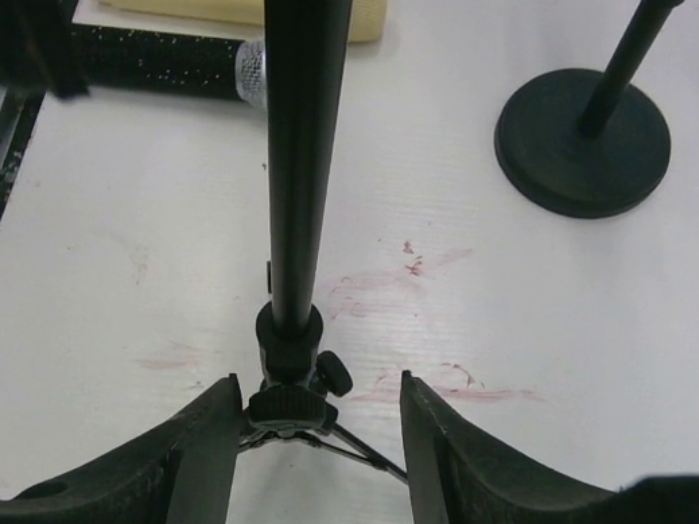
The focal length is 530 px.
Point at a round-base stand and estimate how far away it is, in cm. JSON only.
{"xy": [581, 151], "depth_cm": 34.6}
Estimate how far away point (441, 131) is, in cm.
37.4
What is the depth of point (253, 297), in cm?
33.6
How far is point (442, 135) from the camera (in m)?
0.373
